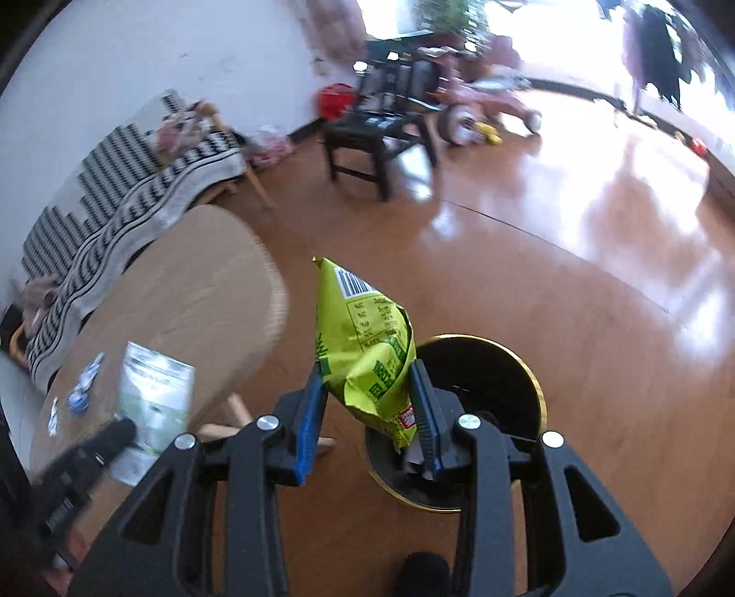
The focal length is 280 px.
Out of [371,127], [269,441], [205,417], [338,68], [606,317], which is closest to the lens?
[269,441]

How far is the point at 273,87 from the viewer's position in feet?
5.03

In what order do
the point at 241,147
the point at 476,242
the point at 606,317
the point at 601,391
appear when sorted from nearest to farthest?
the point at 601,391, the point at 606,317, the point at 476,242, the point at 241,147

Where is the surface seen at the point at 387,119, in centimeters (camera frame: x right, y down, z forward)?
(7.4, -75.3, 99.1)

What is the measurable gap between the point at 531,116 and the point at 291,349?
1.64 meters

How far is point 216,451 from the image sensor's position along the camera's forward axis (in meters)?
0.06

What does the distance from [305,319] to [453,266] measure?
464 mm

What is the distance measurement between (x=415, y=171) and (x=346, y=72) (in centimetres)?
158.4

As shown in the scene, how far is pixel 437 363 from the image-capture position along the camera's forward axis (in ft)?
1.45

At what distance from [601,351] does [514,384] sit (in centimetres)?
39.3

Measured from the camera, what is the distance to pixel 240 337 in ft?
0.80

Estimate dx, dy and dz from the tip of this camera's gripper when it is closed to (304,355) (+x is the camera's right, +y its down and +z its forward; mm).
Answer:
(-178, 112, 622)

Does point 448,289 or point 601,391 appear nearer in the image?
point 601,391

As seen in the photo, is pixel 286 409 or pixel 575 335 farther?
pixel 575 335

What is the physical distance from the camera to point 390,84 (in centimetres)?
99.2

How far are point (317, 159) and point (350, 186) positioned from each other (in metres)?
0.53

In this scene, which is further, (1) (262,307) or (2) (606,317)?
(2) (606,317)

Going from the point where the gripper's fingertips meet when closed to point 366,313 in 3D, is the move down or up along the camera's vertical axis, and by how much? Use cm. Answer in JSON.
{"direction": "up", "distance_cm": 3.1}

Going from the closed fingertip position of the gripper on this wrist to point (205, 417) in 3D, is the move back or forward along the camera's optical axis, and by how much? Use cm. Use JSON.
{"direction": "forward", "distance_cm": 8.5}

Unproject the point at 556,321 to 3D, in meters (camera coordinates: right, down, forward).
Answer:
(0.477, 0.051, 0.600)

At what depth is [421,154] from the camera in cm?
126.2

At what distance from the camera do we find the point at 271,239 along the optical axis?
114.9 cm

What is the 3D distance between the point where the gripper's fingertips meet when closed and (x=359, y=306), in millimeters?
35

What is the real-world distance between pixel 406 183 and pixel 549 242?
64.3 centimetres

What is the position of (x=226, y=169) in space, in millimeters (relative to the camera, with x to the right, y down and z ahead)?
(-624, -578, 1024)

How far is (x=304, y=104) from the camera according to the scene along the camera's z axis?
5.792ft

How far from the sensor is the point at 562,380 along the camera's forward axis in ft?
1.69
